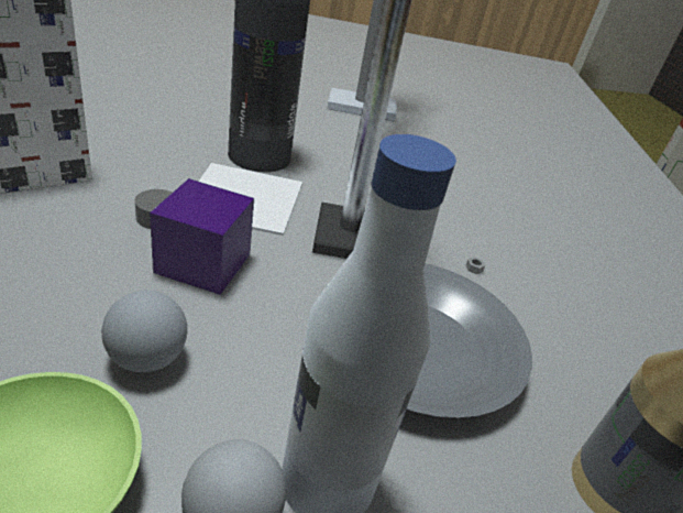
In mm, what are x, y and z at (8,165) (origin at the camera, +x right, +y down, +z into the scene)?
(-312, -85, 517)

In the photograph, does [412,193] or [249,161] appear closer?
[412,193]

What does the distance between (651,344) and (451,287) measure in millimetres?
194

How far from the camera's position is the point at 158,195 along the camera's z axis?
0.535 meters

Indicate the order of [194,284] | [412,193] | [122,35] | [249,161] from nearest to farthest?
[412,193] < [194,284] < [249,161] < [122,35]

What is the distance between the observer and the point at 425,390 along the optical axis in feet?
1.367

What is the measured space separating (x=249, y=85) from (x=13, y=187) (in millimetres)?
252

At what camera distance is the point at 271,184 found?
2.031 ft

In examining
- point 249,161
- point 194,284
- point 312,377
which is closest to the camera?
point 312,377

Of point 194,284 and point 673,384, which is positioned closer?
point 673,384

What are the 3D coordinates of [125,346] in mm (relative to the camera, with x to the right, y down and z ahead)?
(-140, 58, 358)

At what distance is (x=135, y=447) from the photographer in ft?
1.019

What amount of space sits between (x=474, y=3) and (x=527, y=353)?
993mm

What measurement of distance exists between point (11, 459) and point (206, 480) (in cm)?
13.0

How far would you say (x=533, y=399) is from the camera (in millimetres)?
434

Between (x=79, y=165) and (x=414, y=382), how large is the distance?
0.442 meters

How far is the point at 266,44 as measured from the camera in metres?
0.556

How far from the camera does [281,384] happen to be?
0.404m

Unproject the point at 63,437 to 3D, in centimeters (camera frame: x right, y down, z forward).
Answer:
(-17.1, 11.1, 33.8)

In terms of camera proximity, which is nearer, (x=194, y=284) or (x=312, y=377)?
(x=312, y=377)

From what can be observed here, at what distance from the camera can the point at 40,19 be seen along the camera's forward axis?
46.3 centimetres

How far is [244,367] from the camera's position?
411 millimetres

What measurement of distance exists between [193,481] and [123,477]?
5.2 cm
